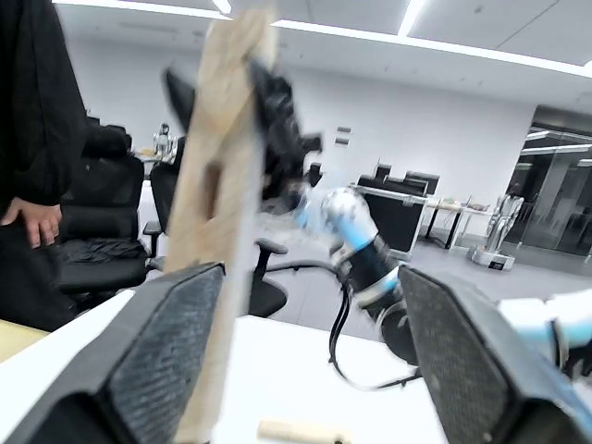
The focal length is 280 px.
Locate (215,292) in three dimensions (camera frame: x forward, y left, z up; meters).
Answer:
(0.091, 0.029, -0.017)

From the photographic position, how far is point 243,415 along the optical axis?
42.1 centimetres

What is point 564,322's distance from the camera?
239 mm

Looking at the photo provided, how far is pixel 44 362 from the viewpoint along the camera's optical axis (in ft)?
1.478

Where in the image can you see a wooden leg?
(221, 212)

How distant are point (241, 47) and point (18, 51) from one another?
69.4cm

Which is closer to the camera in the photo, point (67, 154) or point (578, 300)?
point (578, 300)

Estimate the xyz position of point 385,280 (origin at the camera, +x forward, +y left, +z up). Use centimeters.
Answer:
(31.2, -9.1, -4.3)

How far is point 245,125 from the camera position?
192mm

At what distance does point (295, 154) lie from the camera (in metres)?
0.219

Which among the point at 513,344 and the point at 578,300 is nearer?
the point at 513,344

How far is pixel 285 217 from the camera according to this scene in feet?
0.851

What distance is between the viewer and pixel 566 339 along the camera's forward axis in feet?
0.769

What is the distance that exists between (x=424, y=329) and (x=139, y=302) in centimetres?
7.3

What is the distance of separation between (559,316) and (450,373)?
0.259 metres

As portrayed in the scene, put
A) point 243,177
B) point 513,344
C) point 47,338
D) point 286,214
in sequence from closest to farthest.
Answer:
point 513,344 → point 243,177 → point 286,214 → point 47,338

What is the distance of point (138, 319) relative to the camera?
5.9 cm

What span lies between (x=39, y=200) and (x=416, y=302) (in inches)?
35.23
